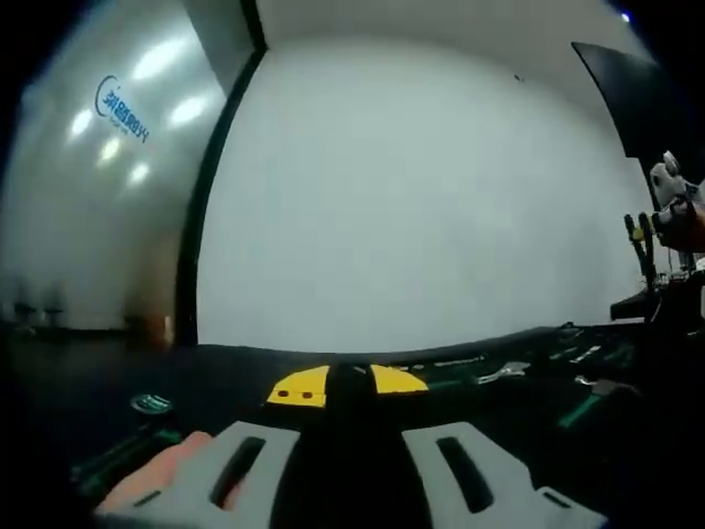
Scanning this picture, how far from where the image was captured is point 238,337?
62.0 centimetres

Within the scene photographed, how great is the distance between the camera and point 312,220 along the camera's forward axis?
2.287ft

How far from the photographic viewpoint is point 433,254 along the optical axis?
0.695m

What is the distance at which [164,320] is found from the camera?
51.3 centimetres

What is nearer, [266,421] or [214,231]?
[266,421]

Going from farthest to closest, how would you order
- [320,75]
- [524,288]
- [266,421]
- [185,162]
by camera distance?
[320,75] > [524,288] > [185,162] > [266,421]

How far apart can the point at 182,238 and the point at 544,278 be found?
4.366 feet

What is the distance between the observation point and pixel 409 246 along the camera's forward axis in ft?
2.284

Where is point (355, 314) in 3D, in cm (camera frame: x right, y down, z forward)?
(-0.5, 14.3, 65.3)

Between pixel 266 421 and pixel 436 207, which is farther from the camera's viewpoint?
pixel 436 207

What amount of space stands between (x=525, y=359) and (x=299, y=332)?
1.851ft

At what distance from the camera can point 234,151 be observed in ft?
2.415

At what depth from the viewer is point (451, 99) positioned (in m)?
0.839

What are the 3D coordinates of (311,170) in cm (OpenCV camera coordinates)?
(-15.3, -31.4, 72.9)

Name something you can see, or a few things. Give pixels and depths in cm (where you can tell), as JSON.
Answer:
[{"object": "white wall", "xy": [419, 187], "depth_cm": 73.5}, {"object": "dark table", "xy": [100, 375]}, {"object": "silver wrench", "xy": [501, 375], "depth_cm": 22.8}, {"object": "glass partition", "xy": [100, 187]}]

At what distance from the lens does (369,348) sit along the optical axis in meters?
0.635

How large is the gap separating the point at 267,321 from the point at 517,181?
1081mm

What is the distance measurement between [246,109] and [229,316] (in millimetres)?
863
